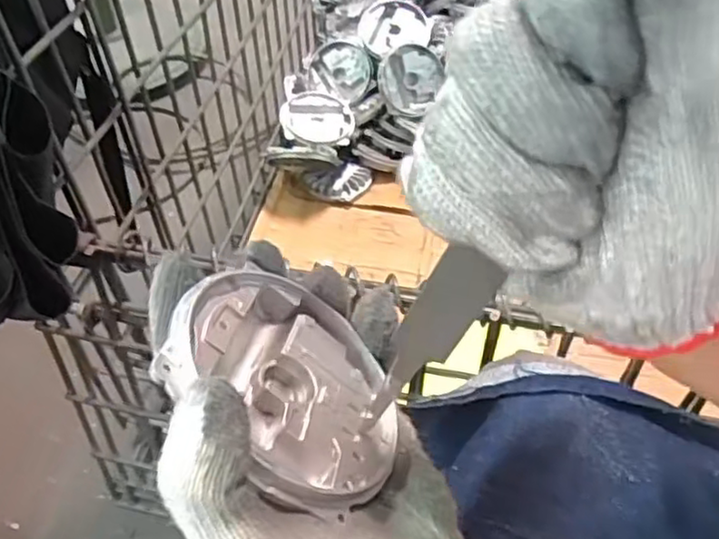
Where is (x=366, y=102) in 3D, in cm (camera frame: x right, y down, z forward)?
(1.1, -26.5, 109.0)

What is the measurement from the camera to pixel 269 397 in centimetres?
27.4

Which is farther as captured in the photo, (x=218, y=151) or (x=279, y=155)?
(x=279, y=155)

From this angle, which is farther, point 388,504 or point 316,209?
point 316,209

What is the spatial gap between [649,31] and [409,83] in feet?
3.017

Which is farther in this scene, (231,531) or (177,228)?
(177,228)

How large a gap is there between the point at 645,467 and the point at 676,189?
252mm

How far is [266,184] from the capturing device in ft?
3.559

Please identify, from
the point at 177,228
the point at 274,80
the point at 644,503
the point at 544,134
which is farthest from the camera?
the point at 274,80

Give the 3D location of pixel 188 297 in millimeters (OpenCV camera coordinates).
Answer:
(-68, 11, 273)

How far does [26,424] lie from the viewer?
0.923 m

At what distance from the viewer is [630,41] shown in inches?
6.80

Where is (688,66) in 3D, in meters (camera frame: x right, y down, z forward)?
(0.083, -0.051, 0.173)

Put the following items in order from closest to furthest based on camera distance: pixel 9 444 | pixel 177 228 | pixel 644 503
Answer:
pixel 644 503 → pixel 177 228 → pixel 9 444

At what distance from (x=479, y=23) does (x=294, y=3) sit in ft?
3.432

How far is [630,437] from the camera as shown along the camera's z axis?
15.37 inches

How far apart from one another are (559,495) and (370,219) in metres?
0.677

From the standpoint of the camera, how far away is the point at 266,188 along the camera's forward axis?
1.084m

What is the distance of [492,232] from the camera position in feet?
0.677

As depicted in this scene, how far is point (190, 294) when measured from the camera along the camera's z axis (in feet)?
0.898

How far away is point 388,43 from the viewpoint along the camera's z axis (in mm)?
1090

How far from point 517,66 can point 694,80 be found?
44 millimetres

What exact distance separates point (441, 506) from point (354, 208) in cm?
77.9
